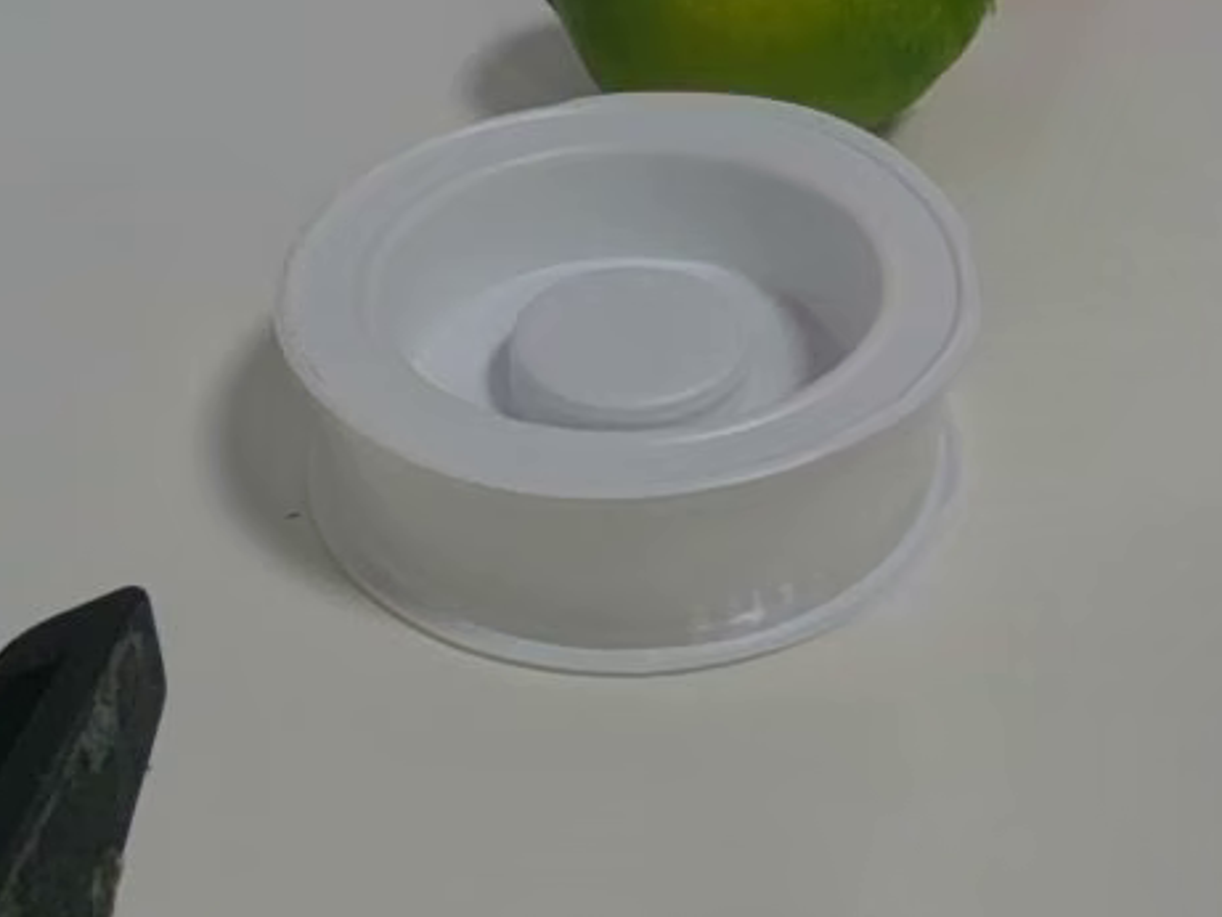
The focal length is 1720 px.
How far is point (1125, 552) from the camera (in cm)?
26.2
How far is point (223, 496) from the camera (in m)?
0.277
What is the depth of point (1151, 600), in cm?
25.4
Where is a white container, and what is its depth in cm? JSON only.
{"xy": [626, 306], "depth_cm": 27.8}
